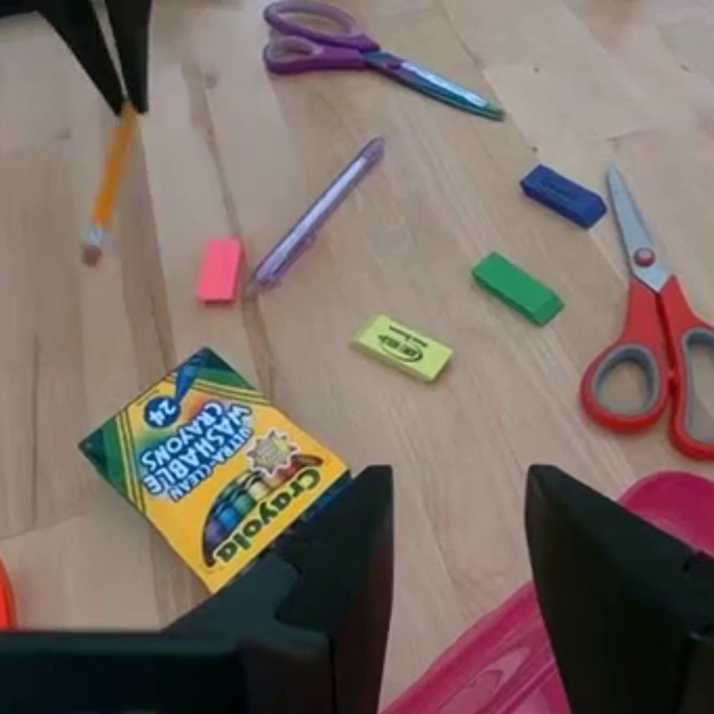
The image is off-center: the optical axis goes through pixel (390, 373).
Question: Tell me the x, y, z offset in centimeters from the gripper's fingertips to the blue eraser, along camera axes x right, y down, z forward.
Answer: 7.8, -12.7, 28.4

